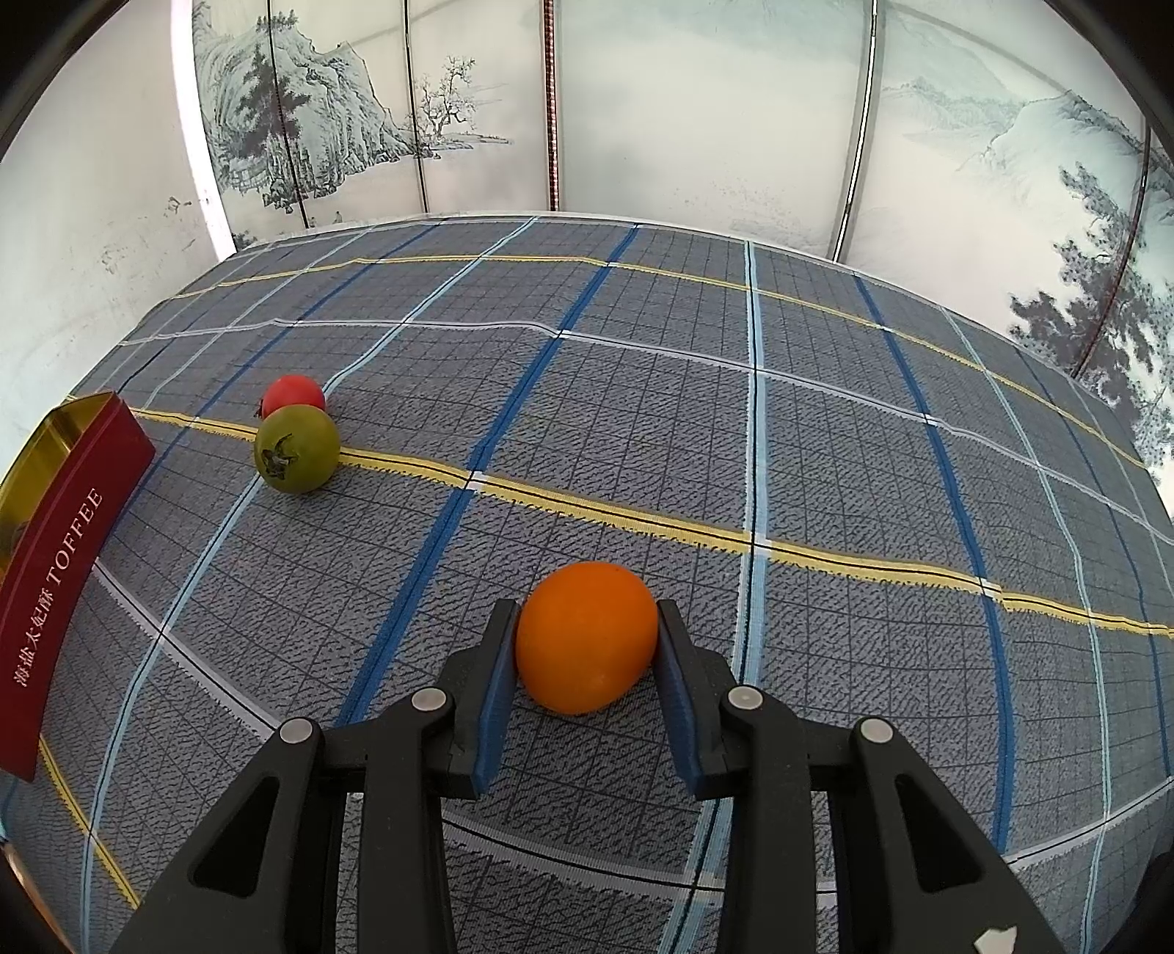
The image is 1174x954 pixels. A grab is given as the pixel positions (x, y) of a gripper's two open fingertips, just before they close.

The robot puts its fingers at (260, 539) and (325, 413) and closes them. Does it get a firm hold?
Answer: Yes

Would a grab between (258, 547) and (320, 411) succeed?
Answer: Yes

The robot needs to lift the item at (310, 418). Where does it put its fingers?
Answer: [[252, 511], [365, 430]]

